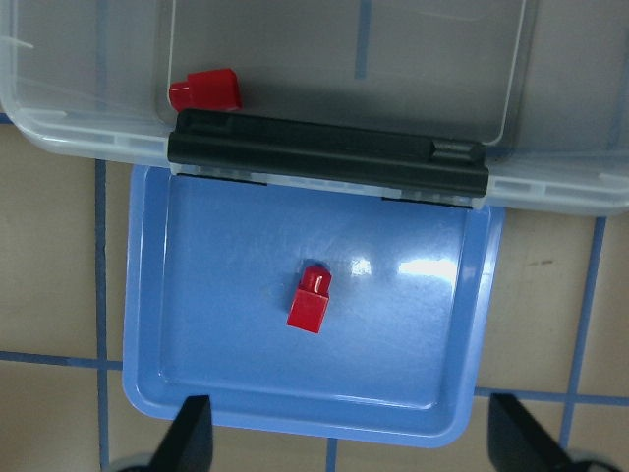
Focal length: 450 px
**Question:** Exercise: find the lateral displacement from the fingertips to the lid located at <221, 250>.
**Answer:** Probably 0.105 m to the left.

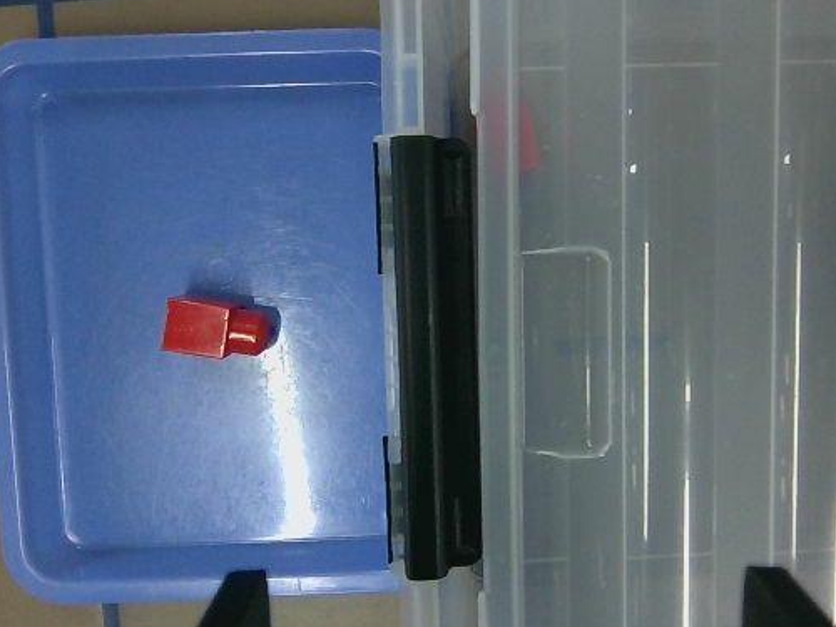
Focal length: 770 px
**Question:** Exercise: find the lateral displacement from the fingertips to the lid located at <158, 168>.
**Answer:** Probably 0.191 m to the left.

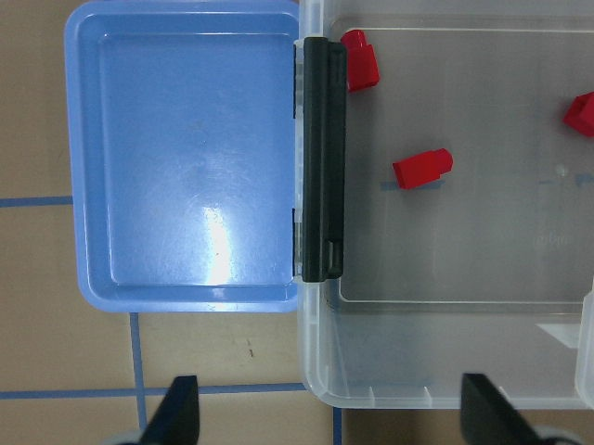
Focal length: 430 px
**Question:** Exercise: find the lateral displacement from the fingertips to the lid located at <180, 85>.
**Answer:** Probably 0.145 m to the left.

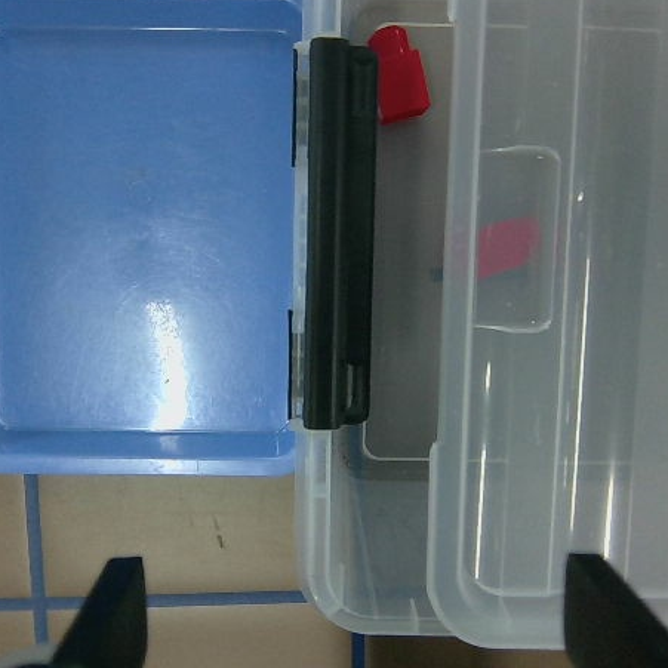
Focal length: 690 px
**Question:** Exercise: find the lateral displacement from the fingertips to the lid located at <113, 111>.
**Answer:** Probably 0.147 m to the left.

